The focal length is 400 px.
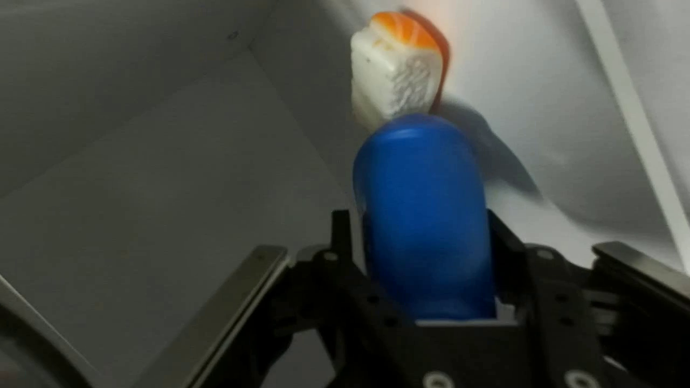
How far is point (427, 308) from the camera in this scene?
0.407 feet

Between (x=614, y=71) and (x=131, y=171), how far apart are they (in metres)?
0.315

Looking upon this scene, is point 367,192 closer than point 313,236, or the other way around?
point 367,192

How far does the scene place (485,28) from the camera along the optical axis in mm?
138

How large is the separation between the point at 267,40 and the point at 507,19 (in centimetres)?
21.6

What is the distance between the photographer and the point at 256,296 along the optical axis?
108 mm

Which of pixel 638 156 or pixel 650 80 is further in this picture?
pixel 650 80

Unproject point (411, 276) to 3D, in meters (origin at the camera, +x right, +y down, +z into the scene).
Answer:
(0.022, 0.027, 0.129)

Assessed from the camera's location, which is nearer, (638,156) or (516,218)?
(638,156)

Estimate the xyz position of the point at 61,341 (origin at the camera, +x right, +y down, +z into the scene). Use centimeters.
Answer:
(-21.2, 11.1, 29.8)

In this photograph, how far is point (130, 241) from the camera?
12.39 inches

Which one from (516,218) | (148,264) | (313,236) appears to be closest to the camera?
(516,218)

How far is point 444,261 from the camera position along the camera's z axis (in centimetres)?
12.8

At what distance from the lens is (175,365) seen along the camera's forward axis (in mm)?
82

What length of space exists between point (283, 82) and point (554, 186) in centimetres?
23.8

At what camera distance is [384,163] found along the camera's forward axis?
0.145 meters

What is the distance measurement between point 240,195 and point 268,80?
0.105 metres

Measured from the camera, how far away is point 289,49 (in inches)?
11.24

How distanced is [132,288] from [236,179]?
0.120m

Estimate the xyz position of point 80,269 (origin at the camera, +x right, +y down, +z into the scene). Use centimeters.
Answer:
(-20.1, 5.7, 30.1)

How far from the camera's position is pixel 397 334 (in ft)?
0.269

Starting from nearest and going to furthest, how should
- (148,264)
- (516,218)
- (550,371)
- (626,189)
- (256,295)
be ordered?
(550,371) < (256,295) < (626,189) < (516,218) < (148,264)

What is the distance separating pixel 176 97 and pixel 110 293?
163 millimetres
